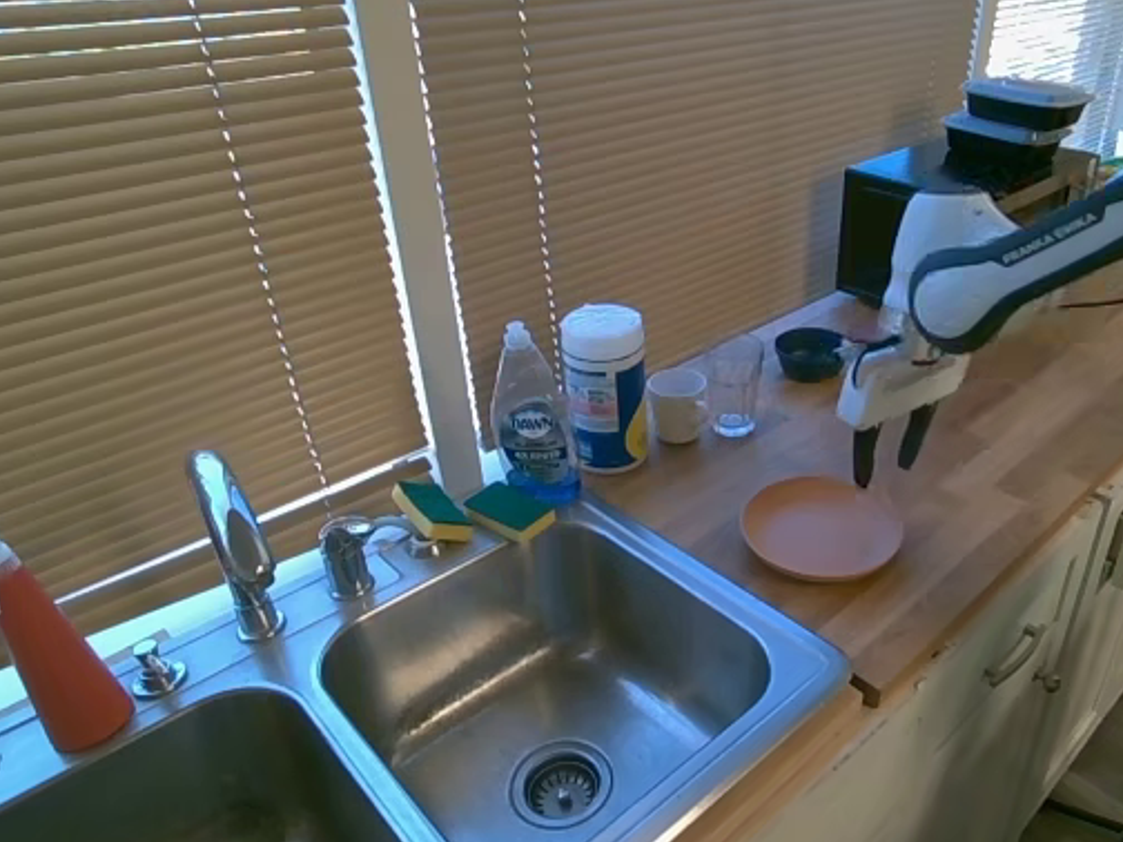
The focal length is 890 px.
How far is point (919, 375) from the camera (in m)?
1.01
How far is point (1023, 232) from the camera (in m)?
0.77
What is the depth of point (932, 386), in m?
1.04
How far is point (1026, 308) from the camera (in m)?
0.85
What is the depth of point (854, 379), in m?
0.95
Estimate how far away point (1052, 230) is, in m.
0.75
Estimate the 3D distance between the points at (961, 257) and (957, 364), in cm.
26.9
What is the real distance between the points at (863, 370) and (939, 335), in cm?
12.9
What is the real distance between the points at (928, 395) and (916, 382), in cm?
3.9
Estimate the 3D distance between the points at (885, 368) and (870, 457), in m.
0.12
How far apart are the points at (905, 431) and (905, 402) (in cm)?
9.1
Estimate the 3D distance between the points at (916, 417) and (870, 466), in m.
0.10
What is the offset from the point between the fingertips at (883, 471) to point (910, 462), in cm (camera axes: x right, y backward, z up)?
3.7, -1.6, 1.0
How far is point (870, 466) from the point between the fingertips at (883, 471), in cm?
5.6
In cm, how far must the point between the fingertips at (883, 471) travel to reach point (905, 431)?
5.8
